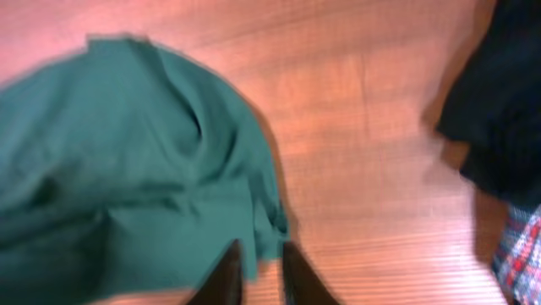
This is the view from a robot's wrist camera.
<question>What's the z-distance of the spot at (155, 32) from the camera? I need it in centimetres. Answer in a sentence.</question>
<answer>The camera is separated from the spot at (155, 32) by 35.3 centimetres.</answer>
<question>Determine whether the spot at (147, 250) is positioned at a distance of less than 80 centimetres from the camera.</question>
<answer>Yes.</answer>
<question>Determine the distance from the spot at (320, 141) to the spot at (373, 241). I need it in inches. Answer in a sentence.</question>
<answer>The spot at (320, 141) and the spot at (373, 241) sit about 5.4 inches from each other.</answer>
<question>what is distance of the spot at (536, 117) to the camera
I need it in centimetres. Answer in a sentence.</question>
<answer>The distance from the camera to the spot at (536, 117) is 21.8 centimetres.</answer>
